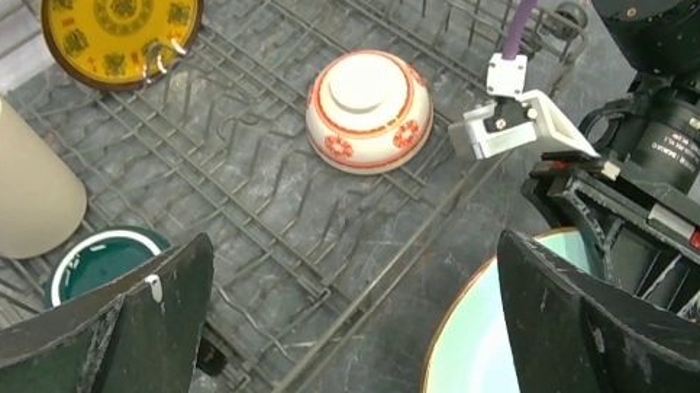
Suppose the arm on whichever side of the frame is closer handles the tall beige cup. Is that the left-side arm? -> yes
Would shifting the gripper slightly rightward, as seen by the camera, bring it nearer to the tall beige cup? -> no
